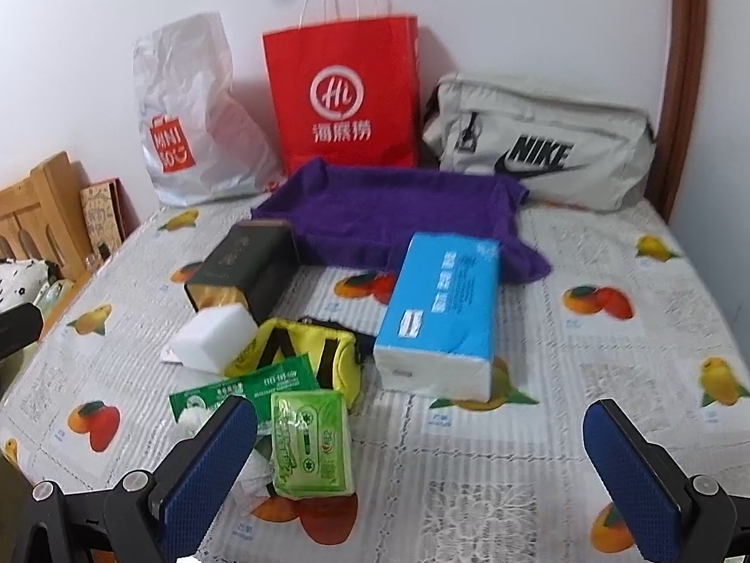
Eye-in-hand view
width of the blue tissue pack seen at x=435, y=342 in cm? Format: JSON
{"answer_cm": 8.5}
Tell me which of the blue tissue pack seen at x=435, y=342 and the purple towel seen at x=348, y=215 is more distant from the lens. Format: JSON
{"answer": "purple towel"}
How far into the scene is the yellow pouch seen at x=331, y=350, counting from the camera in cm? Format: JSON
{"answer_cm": 31.0}
